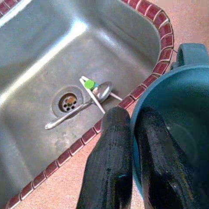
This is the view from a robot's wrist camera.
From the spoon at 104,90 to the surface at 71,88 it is 0.097 meters.
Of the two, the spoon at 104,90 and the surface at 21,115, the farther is the surface at 21,115.
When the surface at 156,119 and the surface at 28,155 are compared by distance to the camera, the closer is the surface at 156,119.
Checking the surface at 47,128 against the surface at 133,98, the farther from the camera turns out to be the surface at 47,128.
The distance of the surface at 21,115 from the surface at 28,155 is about 0.105 meters.
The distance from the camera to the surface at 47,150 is 0.391 meters.
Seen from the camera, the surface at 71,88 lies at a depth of 0.428 meters.
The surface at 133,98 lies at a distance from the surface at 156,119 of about 0.129 meters.
